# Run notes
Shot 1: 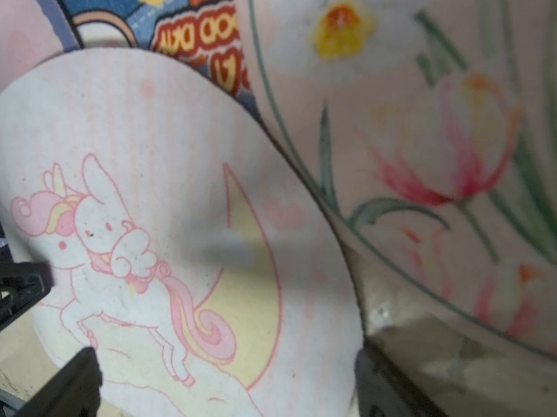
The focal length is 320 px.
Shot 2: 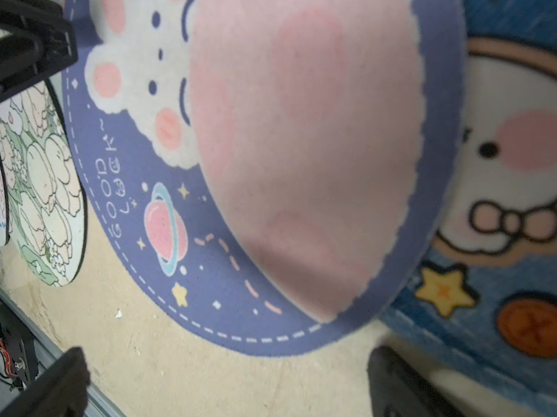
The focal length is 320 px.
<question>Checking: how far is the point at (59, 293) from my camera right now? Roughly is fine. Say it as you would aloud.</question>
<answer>Twenty-four centimetres.</answer>
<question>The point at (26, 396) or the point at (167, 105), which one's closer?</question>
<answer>The point at (26, 396).</answer>
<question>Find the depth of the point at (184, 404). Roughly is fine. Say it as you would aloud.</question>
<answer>Seventeen centimetres.</answer>
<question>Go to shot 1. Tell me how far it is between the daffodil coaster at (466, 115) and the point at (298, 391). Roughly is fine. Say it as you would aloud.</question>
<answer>Ten centimetres.</answer>
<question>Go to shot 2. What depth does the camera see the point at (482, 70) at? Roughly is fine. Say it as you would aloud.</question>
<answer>Seven centimetres.</answer>
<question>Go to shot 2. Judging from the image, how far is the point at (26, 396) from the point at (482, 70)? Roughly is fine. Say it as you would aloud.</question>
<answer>Twelve centimetres.</answer>
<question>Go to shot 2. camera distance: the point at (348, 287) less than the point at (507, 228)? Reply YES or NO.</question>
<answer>NO.</answer>
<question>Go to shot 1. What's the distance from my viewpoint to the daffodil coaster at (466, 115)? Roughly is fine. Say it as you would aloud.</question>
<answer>Seven centimetres.</answer>
